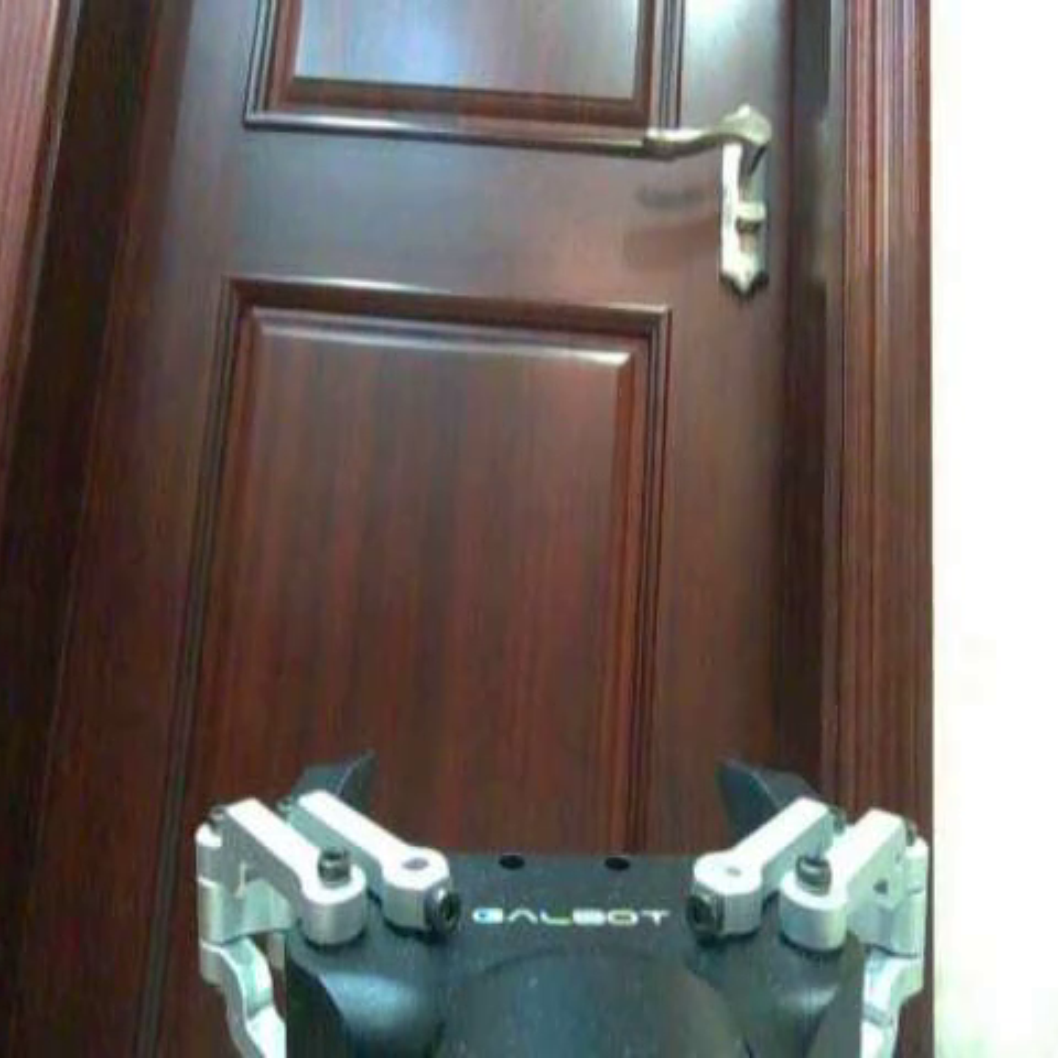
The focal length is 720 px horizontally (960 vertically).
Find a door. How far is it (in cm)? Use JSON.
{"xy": [437, 549], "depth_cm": 69.4}
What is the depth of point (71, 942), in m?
0.657
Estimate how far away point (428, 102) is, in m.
0.753
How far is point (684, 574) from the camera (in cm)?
67.7
